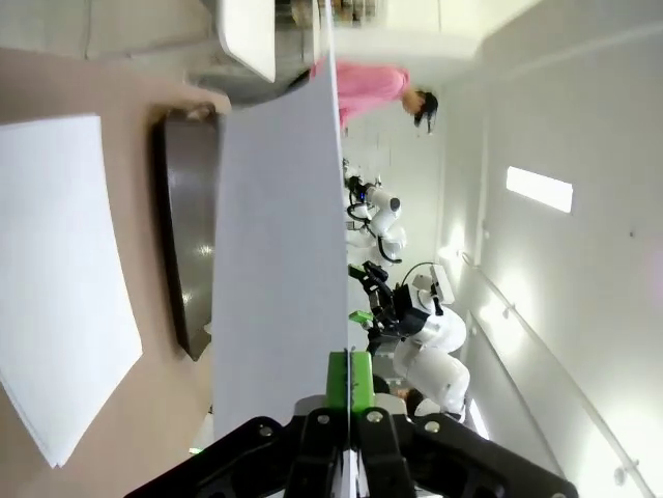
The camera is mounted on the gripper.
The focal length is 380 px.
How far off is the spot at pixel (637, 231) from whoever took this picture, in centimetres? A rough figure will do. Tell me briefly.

From where the picture was taken, the spot at pixel (637, 231) is about 161 cm away.

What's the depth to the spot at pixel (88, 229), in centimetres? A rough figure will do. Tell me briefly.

The estimated depth of the spot at pixel (88, 229) from the camera is 33 cm.

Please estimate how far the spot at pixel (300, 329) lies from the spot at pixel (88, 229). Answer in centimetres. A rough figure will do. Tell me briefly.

Going straight from the spot at pixel (300, 329) to the spot at pixel (88, 229) covers 29 cm.

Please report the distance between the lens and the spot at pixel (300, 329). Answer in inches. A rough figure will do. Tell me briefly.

In camera coordinates, the spot at pixel (300, 329) has a depth of 7 in.

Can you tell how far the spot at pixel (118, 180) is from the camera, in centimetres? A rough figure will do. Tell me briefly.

The range from the camera to the spot at pixel (118, 180) is 38 cm.

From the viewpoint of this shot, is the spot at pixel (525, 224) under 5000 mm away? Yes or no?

Yes

